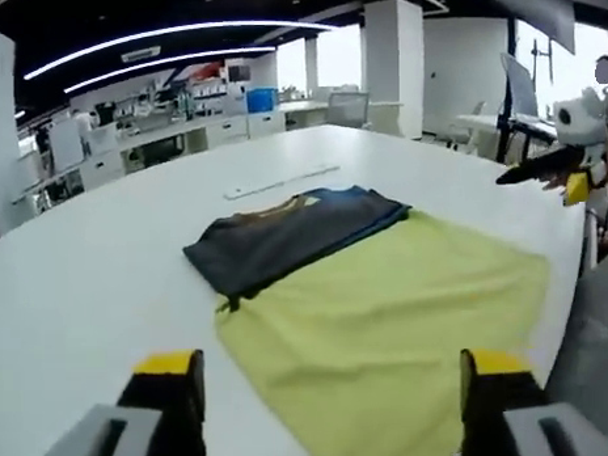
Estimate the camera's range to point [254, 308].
26.8 cm

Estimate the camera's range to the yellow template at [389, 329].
23.3 cm

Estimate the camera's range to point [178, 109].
499.9 cm

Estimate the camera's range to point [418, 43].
366.5 cm

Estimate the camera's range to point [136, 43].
390.2 cm

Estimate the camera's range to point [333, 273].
31.3 cm

